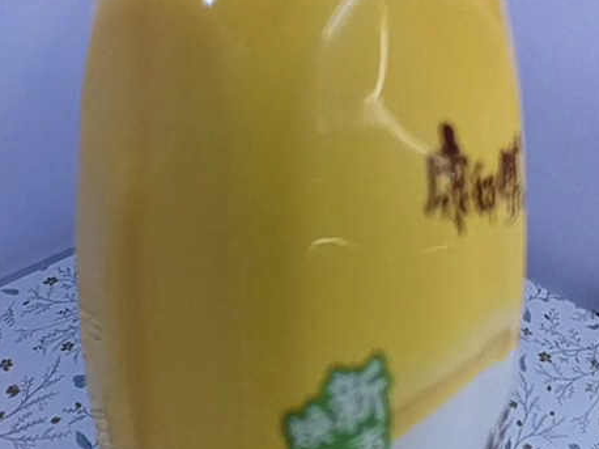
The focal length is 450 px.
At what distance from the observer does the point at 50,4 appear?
0.437 metres

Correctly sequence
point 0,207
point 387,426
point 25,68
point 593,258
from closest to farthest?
point 387,426 < point 25,68 < point 0,207 < point 593,258

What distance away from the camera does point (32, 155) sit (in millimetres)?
501

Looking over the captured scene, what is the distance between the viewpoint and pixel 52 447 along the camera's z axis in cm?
32.4

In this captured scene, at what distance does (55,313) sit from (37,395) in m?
0.123

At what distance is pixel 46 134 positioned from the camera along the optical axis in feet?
1.659

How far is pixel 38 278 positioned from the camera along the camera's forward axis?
0.516m

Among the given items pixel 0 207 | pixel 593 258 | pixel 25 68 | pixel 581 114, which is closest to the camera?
pixel 25 68

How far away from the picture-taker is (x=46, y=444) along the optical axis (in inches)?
12.78

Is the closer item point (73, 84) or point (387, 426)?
point (387, 426)

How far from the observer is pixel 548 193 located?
0.589m

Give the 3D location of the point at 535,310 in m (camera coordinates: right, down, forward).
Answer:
(0.323, 0.117, 0.545)

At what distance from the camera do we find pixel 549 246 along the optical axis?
2.021ft

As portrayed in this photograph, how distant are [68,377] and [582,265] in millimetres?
706

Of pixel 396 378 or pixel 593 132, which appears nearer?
pixel 396 378

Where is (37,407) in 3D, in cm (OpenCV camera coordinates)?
(-25.3, 17.8, 35.6)

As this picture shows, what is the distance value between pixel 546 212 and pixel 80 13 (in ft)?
2.310

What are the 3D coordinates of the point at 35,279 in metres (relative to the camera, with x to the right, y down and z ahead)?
(-0.346, 0.072, 0.513)

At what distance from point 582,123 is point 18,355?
2.498 feet

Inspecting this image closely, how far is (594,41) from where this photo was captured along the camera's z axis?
472 millimetres

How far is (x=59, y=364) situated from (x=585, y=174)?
708mm

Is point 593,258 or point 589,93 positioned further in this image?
point 593,258

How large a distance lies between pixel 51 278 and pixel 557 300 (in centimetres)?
70.4
